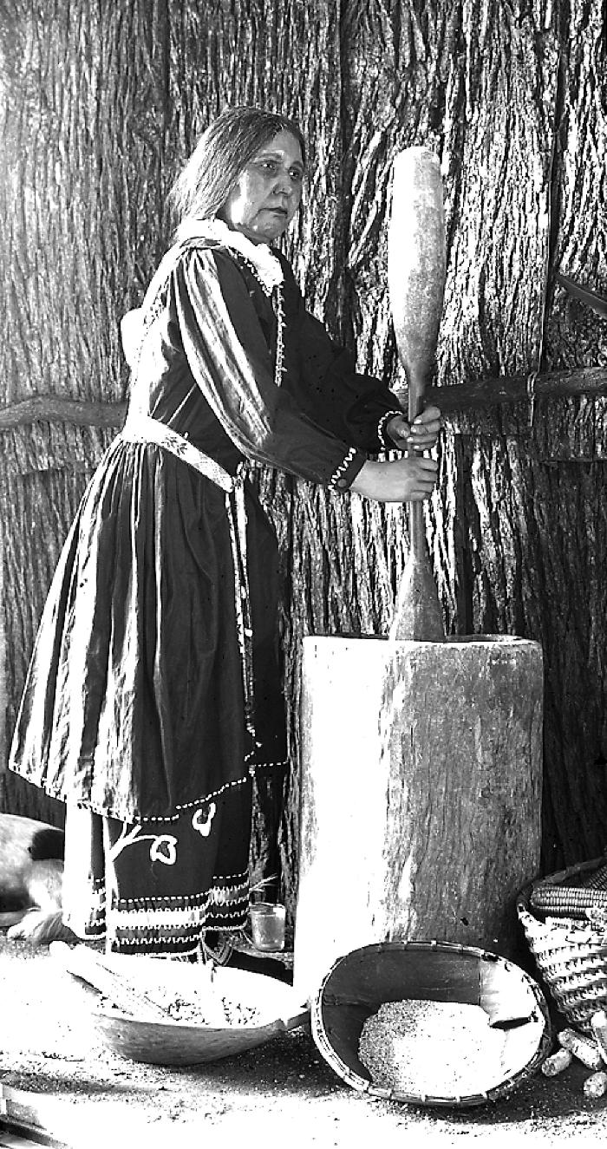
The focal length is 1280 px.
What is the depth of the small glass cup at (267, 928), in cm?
288.7
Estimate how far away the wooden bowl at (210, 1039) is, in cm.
206.4
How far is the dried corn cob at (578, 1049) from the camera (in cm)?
211.7
